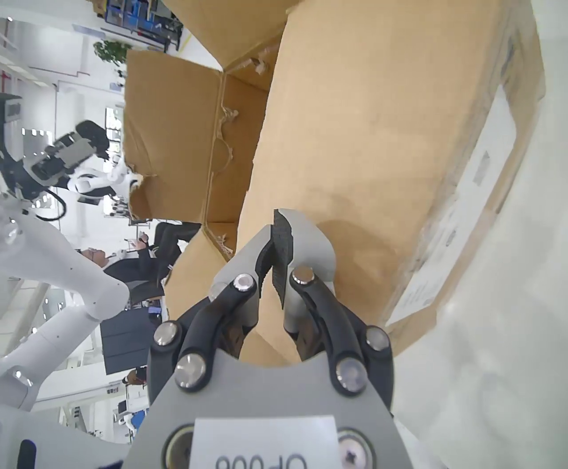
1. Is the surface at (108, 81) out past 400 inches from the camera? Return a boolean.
false
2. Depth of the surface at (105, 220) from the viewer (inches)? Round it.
199 inches
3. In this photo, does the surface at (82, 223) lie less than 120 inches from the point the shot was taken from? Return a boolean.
false
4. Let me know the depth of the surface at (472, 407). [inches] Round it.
7 inches
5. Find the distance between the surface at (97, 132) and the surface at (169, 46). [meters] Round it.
6.03 meters
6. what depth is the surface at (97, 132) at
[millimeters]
364 millimeters
